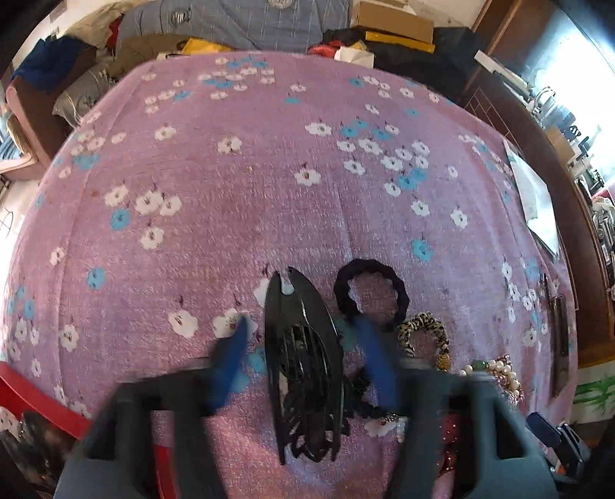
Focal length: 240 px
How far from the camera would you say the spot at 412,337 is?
It's roughly 15.3 cm from the lens.

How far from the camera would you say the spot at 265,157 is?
It's roughly 19.4 cm from the lens.

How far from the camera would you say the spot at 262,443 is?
It's roughly 11.4 cm from the lens.

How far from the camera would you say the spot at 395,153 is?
It's roughly 22.6 cm from the lens.

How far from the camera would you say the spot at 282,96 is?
It's roughly 23.5 cm from the lens.

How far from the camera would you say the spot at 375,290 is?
It's roughly 16.2 cm from the lens.

